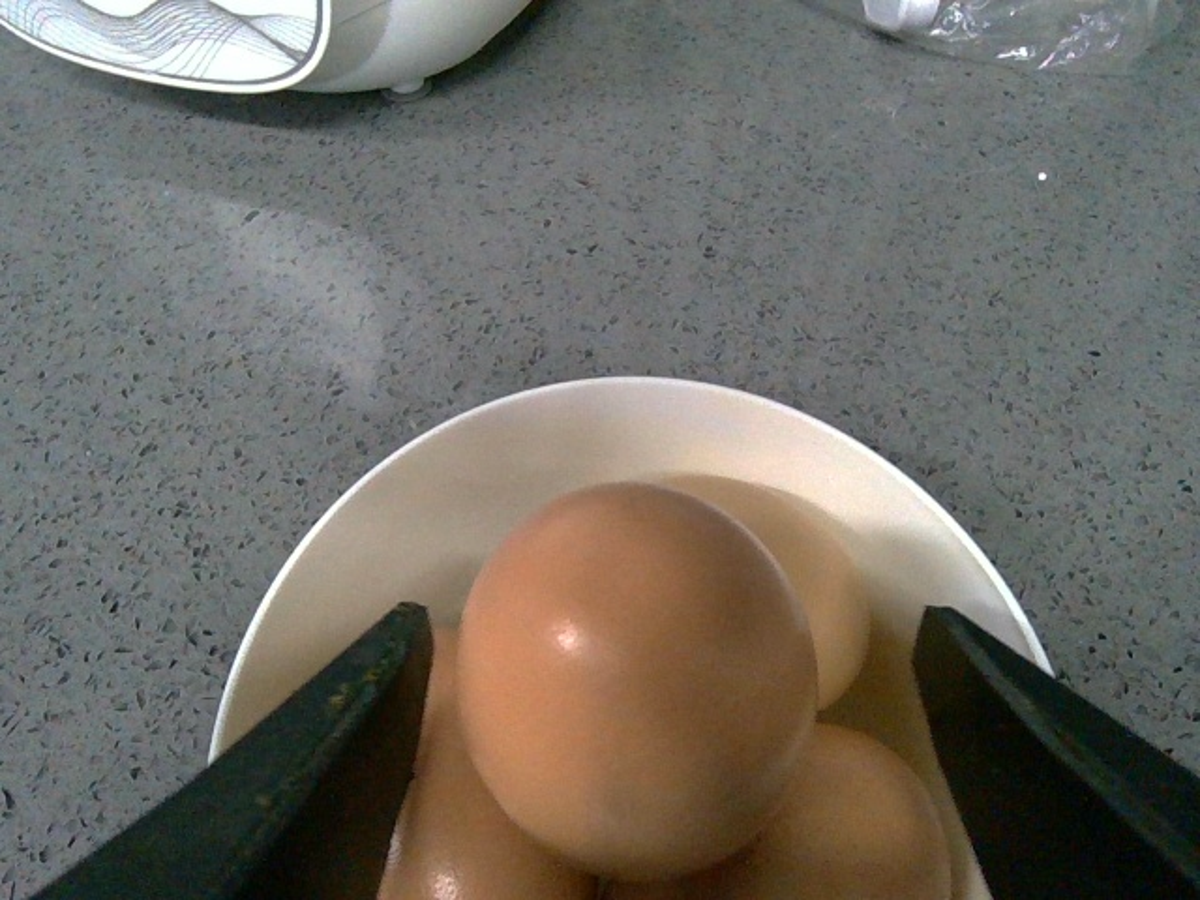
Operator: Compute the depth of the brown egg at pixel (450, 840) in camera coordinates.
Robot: 96 mm.
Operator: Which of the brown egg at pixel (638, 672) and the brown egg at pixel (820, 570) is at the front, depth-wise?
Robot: The brown egg at pixel (638, 672).
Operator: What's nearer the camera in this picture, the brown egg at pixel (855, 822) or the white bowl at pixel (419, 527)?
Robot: The brown egg.
